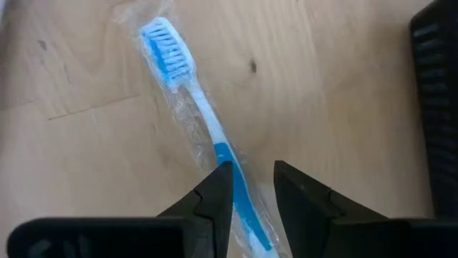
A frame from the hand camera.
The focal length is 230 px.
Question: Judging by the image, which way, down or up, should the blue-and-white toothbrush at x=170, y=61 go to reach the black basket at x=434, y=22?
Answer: up

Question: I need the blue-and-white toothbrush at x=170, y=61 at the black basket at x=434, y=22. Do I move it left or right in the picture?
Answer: right

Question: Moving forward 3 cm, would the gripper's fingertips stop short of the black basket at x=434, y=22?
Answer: no

